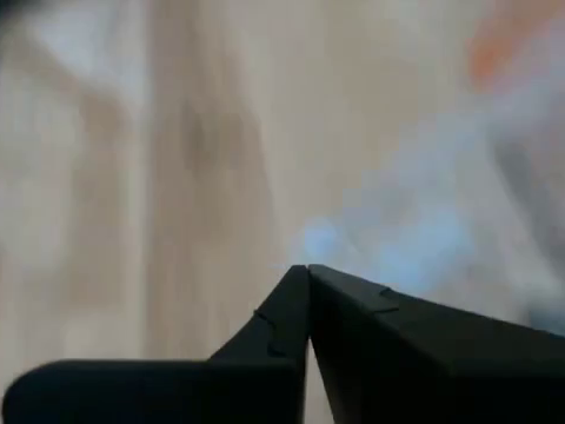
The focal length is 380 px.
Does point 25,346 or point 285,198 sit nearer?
point 285,198

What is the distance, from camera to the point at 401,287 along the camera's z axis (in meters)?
0.144

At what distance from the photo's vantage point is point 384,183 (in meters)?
0.163

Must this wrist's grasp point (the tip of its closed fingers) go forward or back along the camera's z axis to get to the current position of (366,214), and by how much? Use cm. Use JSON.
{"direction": "forward", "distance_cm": 5.1}

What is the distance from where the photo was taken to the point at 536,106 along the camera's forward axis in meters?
0.151

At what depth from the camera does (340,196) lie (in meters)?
0.168

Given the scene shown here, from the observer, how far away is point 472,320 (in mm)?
63

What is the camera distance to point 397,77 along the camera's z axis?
0.589ft

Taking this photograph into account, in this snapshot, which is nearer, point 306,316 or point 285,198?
point 306,316

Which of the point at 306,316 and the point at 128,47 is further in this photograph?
the point at 128,47

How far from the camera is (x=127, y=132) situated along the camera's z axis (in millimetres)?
240

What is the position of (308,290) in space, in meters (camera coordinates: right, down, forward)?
(0.006, 0.018, 0.087)

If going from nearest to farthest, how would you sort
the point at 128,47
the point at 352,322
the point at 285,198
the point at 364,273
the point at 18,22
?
the point at 352,322 → the point at 364,273 → the point at 285,198 → the point at 128,47 → the point at 18,22

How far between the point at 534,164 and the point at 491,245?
35mm

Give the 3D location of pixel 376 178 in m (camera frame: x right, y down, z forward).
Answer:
(0.040, -0.014, 0.165)

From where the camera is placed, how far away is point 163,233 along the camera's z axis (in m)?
0.198

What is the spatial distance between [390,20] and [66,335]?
0.769ft

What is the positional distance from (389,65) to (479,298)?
0.113 metres

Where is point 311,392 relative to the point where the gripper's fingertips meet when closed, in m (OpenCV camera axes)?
(0.004, 0.049, 0.033)

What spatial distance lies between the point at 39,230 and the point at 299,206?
17.7cm

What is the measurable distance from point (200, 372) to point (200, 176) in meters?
0.176

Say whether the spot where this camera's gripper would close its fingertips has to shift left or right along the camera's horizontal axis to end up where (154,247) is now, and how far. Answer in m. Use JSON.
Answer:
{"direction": "left", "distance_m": 0.073}

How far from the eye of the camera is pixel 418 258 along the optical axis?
0.480ft

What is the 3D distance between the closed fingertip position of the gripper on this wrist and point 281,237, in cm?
6.3

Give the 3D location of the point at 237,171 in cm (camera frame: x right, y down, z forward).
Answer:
(-2.3, -2.1, 19.5)

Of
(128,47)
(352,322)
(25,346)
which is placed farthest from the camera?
(128,47)

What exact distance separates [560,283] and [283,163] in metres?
0.118
